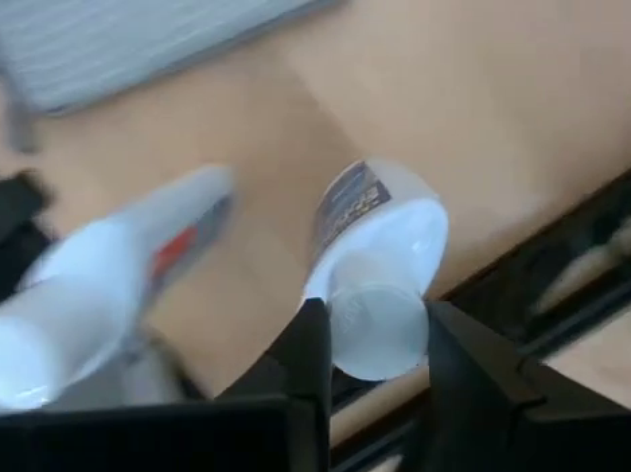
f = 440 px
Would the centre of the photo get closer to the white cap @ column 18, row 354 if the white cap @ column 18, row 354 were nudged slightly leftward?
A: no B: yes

A

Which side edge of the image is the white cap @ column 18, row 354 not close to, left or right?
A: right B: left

A

